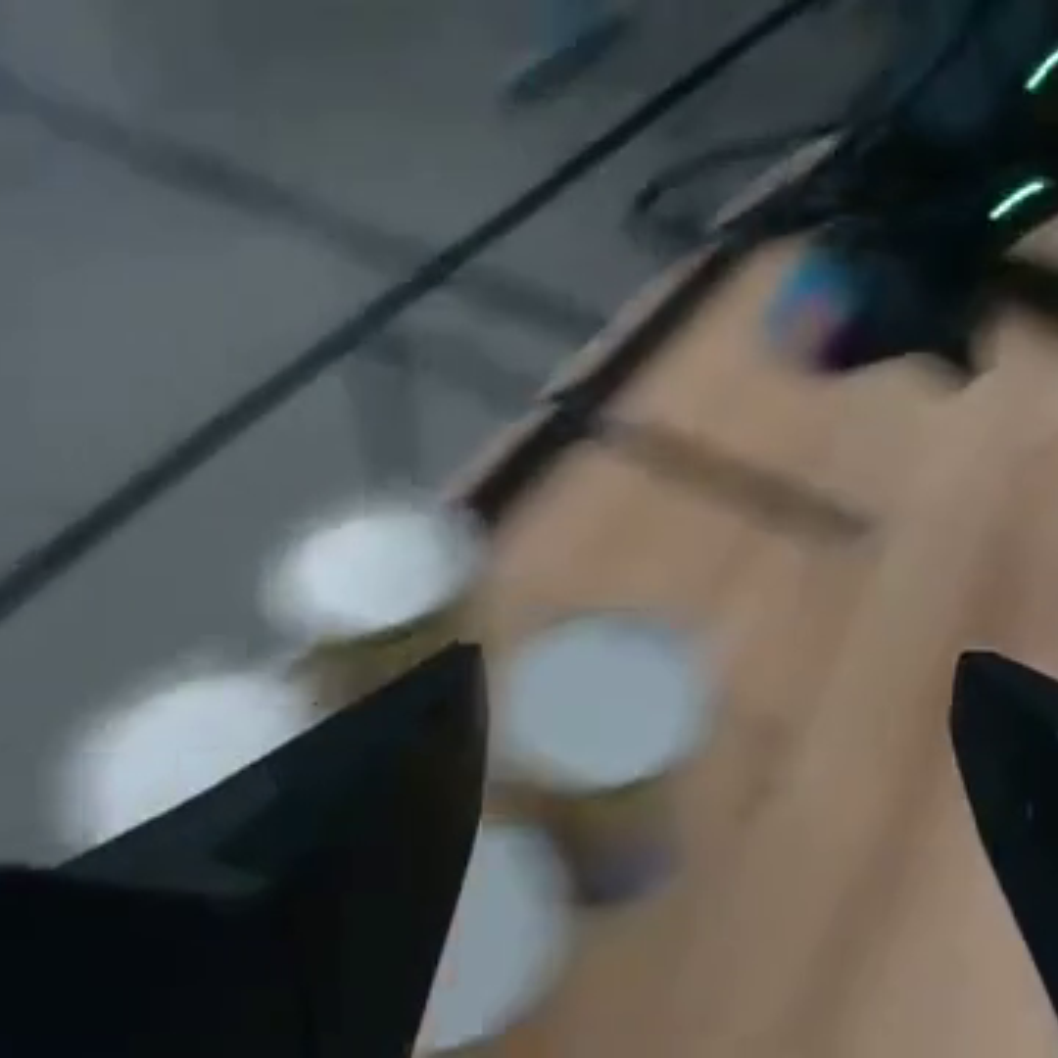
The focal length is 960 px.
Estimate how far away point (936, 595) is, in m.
0.524
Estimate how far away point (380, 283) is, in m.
2.145
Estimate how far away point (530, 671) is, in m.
0.315
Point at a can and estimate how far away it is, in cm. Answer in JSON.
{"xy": [603, 700], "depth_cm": 30.8}
